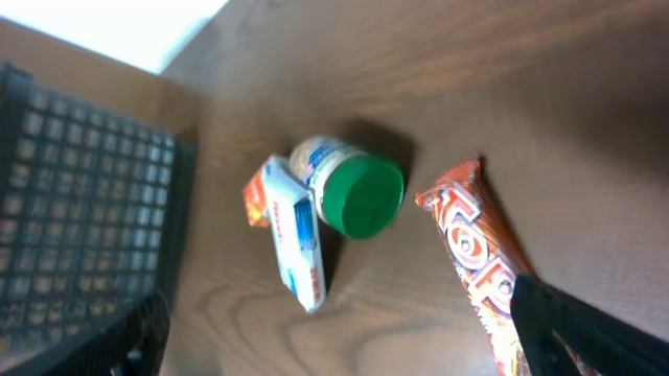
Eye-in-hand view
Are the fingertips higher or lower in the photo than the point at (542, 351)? higher
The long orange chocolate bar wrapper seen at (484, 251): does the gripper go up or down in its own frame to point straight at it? down
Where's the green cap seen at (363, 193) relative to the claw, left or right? right
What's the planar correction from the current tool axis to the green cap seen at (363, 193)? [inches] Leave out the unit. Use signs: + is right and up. 0.9, -1.5
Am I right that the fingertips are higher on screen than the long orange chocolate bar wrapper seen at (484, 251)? no
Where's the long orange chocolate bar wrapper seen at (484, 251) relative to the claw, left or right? right
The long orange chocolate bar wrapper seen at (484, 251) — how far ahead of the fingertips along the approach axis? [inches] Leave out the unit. 3.9
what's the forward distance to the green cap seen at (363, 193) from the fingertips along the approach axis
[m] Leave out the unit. 0.154
